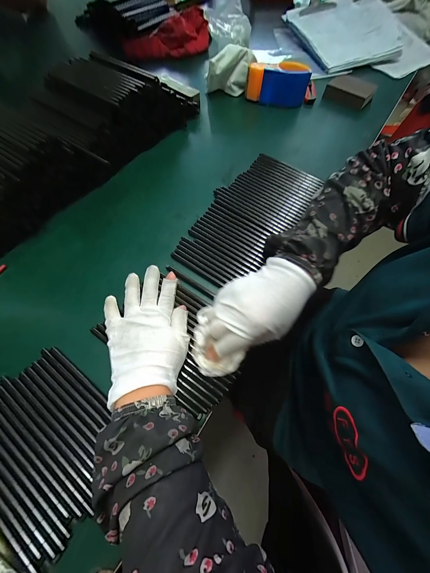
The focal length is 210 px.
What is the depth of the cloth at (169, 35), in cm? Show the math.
Opposite edges: (129, 59), (207, 21)
Actual size ~ 23.2 cm
Size in the image = sqrt((207 - 129)**2 + (59 - 21)**2) = 87 px
Depth = focal length * actual size / size in the image = 210 * 23.2 / 87 = 56.0 cm
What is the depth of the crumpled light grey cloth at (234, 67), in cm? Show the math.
Opposite edges: (232, 44), (232, 96)
Actual size ~ 11.6 cm
Size in the image = 96 - 44 = 52 px
Depth = focal length * actual size / size in the image = 210 * 11.6 / 52 = 46.8 cm
